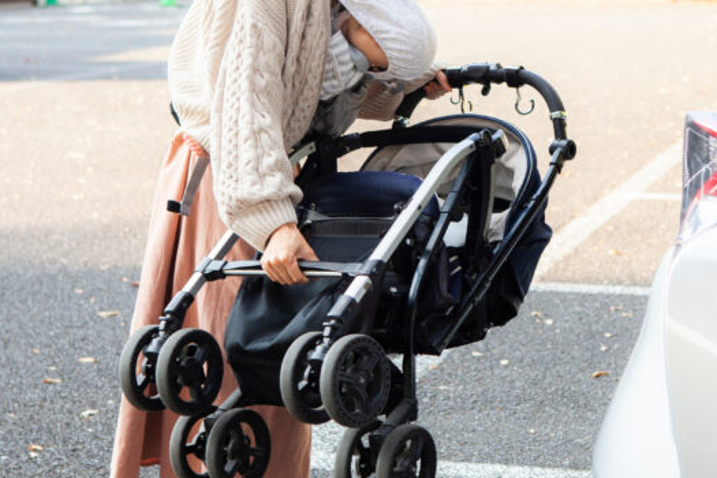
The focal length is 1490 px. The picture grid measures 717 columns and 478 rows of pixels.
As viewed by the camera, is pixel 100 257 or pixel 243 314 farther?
pixel 100 257

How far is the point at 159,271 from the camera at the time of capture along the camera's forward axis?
10.4ft

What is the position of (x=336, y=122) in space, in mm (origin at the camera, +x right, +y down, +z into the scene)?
(-44, -235, 3003)

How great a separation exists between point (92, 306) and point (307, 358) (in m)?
3.59

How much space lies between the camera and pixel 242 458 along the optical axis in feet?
9.37

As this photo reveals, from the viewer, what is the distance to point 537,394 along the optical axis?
15.6 feet

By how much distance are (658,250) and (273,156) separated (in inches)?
167

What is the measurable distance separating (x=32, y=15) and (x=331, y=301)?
21.8 m

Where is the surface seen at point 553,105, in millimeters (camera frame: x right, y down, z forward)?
(403, -275, 3049)

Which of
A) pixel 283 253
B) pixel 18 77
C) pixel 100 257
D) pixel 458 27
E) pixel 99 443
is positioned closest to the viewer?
pixel 283 253

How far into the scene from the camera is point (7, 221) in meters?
7.75

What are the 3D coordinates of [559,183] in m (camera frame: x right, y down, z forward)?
(1.16, -0.32, 8.53)

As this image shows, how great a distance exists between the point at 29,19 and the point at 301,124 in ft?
67.3

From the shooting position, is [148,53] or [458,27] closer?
[148,53]

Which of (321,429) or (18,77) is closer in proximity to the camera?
(321,429)

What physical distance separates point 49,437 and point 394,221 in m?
2.09

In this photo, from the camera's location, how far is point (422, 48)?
9.64ft

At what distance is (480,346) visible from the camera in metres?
5.33

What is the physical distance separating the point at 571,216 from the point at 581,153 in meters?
1.99

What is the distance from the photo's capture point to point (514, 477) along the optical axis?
4.03m

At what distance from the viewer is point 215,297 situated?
3.06m

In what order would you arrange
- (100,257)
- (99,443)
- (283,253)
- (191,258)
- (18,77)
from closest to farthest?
(283,253)
(191,258)
(99,443)
(100,257)
(18,77)

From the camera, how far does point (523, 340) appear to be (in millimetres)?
5364
